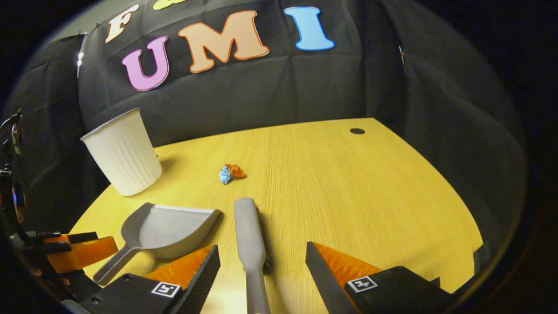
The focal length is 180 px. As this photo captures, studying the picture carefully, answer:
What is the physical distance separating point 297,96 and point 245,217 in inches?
25.20

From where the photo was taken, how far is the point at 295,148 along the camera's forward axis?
532 millimetres

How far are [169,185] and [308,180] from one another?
0.38 metres

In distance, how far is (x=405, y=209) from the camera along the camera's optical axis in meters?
0.26

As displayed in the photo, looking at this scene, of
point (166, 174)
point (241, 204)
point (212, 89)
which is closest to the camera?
point (241, 204)

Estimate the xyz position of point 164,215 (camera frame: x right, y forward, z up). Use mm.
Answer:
(-250, 309, -142)

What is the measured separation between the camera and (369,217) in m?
0.26

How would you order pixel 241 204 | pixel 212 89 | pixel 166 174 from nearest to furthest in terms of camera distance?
pixel 241 204 → pixel 166 174 → pixel 212 89

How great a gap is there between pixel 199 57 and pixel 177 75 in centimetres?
13.8

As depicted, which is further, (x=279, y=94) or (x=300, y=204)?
(x=279, y=94)

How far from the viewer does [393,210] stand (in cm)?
26.5

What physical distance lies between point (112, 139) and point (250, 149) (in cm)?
44.0

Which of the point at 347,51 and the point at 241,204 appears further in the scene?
the point at 347,51

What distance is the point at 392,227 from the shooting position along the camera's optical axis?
0.759 ft

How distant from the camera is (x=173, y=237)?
0.26 metres

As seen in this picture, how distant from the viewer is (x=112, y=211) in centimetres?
32.9

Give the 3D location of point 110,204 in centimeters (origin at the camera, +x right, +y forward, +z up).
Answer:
(-56.2, 36.4, -16.5)

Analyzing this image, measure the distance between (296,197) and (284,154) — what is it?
0.626 ft

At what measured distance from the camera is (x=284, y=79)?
2.230 feet

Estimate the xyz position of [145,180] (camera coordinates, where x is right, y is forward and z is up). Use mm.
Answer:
(-413, 429, -75)

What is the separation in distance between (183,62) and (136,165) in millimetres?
558

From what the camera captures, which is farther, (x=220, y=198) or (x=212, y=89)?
(x=212, y=89)

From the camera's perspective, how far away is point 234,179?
1.391 feet
